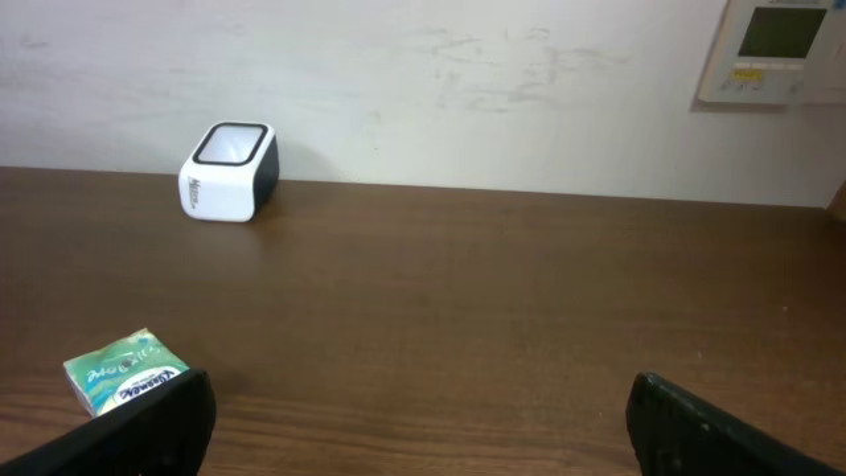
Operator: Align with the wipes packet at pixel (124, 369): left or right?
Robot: left
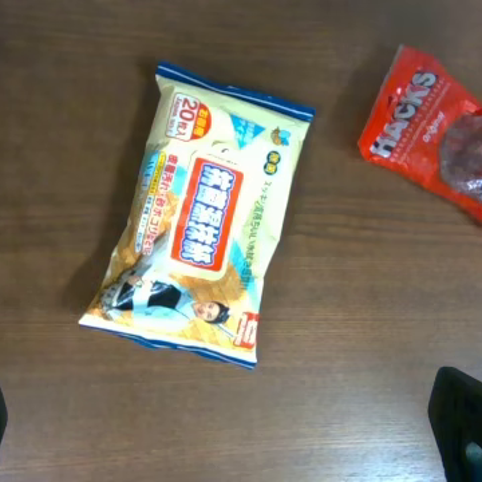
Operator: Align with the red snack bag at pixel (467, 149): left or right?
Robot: right
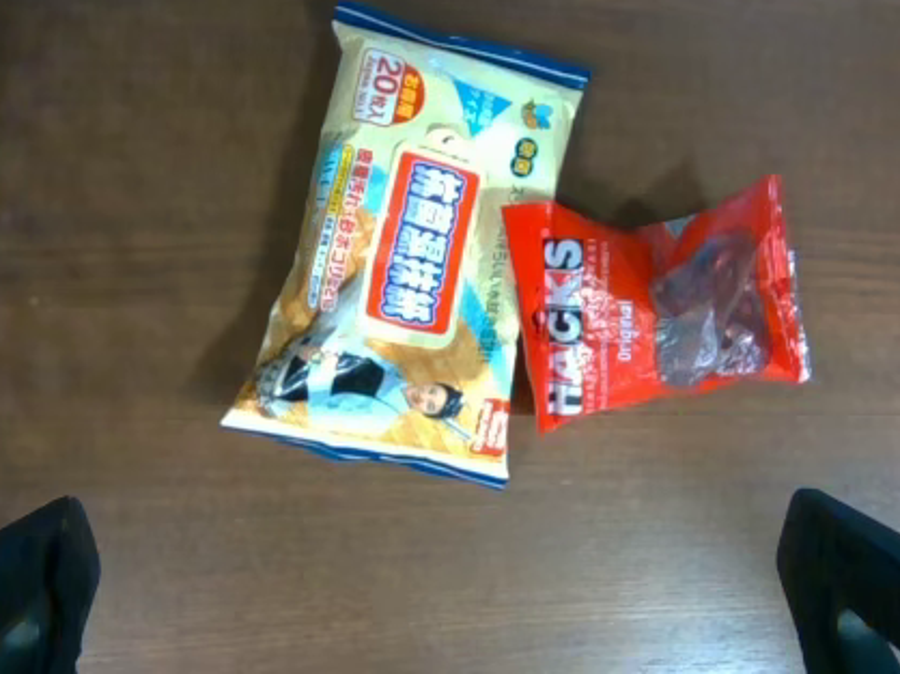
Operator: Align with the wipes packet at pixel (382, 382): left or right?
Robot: left
